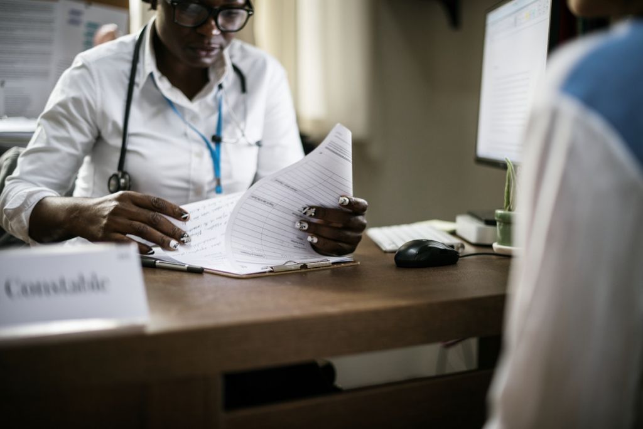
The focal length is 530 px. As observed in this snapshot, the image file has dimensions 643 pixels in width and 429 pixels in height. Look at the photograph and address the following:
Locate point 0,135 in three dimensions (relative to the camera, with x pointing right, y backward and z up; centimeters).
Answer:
(-89, -149, 22)

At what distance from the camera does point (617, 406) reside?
1.38 ft

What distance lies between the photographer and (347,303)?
62 cm

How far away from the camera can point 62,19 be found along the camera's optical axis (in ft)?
5.28

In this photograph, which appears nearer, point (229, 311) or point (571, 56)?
point (571, 56)

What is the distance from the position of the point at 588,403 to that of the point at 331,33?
172 cm

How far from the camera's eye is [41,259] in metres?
0.53

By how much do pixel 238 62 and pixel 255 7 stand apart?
670 millimetres

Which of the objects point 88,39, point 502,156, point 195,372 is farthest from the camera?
point 88,39

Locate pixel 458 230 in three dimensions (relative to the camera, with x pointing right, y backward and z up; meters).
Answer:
(0.28, -1.09, -0.03)

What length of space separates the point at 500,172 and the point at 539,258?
4.18ft

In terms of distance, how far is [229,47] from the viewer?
1.36 m

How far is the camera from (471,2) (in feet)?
5.73

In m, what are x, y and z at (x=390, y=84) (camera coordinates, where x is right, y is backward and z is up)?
(0.26, -2.01, 0.49)

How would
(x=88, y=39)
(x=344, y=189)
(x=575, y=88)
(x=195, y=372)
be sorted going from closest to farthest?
1. (x=575, y=88)
2. (x=195, y=372)
3. (x=344, y=189)
4. (x=88, y=39)

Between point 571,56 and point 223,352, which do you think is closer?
point 571,56

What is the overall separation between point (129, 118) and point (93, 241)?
0.38 metres

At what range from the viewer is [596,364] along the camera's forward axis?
41cm

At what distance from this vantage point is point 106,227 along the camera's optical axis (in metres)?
0.83

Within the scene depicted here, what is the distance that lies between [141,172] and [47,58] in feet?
2.39

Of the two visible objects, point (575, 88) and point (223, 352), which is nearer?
point (575, 88)

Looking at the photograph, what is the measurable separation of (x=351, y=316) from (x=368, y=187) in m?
1.53

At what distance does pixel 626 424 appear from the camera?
1.41 feet
